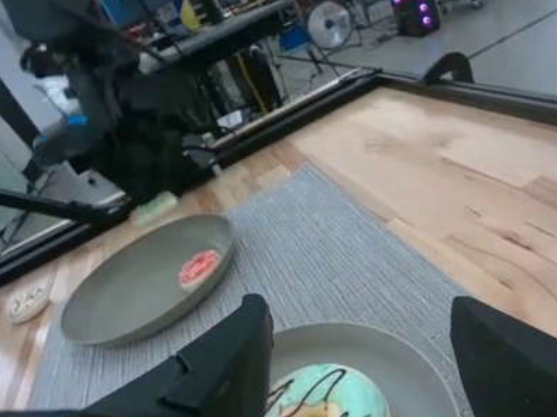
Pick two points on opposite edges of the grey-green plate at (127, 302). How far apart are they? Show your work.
Physical size ≈ 18.6 cm
Edge pixels: (65, 337), (231, 233)
Size in the image = √((231 - 65)² + (337 - 233)²) = 196 px
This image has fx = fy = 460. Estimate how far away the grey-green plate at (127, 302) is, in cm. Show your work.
Depth = focal length × physical size / size in the image = 460 × 18.6 / 196 = 43.7 cm
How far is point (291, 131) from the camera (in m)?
0.750
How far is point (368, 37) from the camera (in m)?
4.729
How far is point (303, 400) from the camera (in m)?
0.253
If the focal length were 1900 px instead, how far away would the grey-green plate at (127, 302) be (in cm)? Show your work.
Depth = focal length × physical size / size in the image = 1900 × 18.6 / 196 = 180.3 cm
